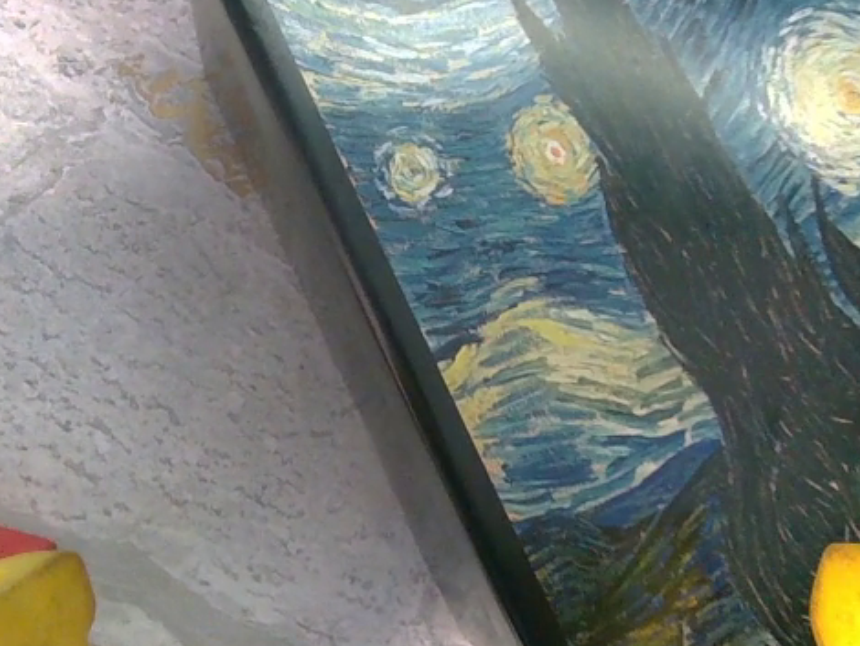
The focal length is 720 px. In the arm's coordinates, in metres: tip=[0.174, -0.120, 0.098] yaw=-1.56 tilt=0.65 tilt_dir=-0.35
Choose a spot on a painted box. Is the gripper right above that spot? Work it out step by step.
Painted box: at (657, 145)
Where the gripper would land: (355, 516)
Gap right in the picture: about 0.034 m
Gap up in the picture: about 0.064 m
Picture right, in the arm's axes = (cos(yaw), sin(yaw)) = (cos(-1.56), sin(-1.56)) = (0.011, -1.000)
Picture up, in the arm's axes = (-sin(yaw), cos(yaw)) = (1.000, 0.011)
Move = gap right * picture right + gap up * picture up = 0.034 * (0.011, -1.000) + 0.064 * (1.000, 0.011) = (0.064, -0.033) m
New position = tip + move = (0.174, -0.120) + (0.064, -0.033) = (0.238, -0.153) m
Length of the move = sqrt(0.064^2 + (-0.033)^2) = 0.072 m
Lined up (within 0.02 m)? 0.072 >= 0.02, so no
